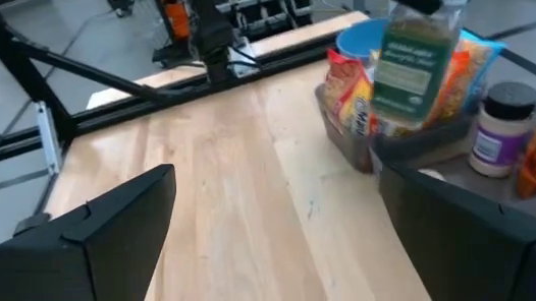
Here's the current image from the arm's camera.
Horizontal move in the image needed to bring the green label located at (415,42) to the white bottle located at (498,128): right.
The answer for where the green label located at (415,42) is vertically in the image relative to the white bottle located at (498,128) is up.
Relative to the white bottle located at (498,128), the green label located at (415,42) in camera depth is closer.
